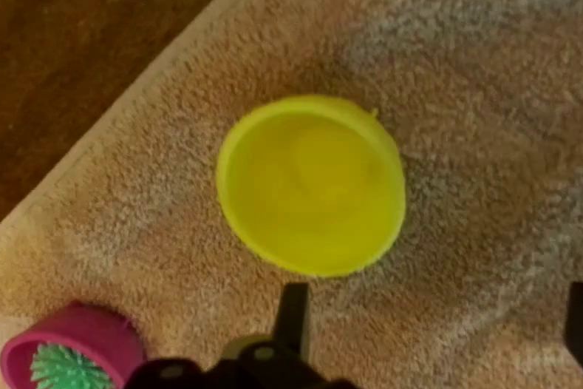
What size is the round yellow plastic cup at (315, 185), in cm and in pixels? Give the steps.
Actual size ≈ 6.2 cm
Endpoints: (217, 185), (404, 185)
Size in pixels = 404 - 217 = 187 px
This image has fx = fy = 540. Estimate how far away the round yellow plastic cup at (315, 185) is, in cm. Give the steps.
Distance = focal length × actual size / size in pixels = 540 × 6.2 / 187 = 17.9 cm
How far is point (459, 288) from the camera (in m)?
0.22
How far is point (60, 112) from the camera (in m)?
0.21
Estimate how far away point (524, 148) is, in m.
0.18
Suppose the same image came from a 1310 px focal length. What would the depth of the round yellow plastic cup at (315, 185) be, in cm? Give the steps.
Distance = focal length × actual size / size in pixels = 1310 × 6.2 / 187 = 43.4 cm
